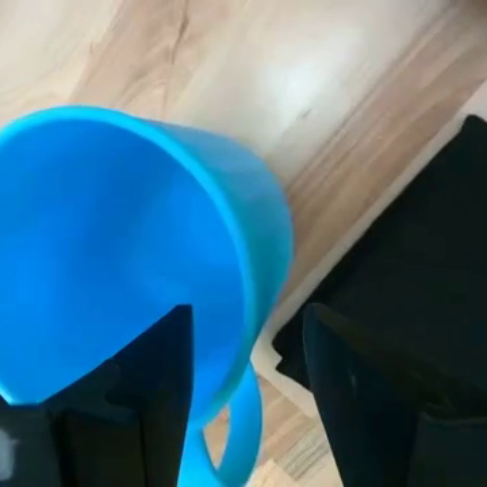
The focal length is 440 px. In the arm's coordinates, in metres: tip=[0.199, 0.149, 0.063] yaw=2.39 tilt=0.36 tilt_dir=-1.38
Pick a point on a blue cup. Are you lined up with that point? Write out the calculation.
Blue cup: pixel (121, 217)
Spot straight below the gripper: (290, 270)
Offset right in the picture ≈ -0.062 m
Offset up in the picture ≈ 0.023 m
Picture right, in the arm's axes = (cos(yaw), sin(yaw)) = (cos(2.39), sin(2.39)) = (-0.731, 0.683)
Picture up, in the arm's axes = (-sin(yaw), cos(yaw)) = (-0.683, -0.731)
Move = offset right * picture right + offset up * picture up = -0.062 * (-0.731, 0.683) + 0.023 * (-0.683, -0.731) = (0.030, -0.059) m
Target = tip + move = (0.199, 0.149) + (0.030, -0.059) = (0.229, 0.090) m
Length of the move = sqrt(0.030^2 + (-0.059)^2) = 0.066 m
Lined up (within 0.02 m)? 0.066 >= 0.02, so no
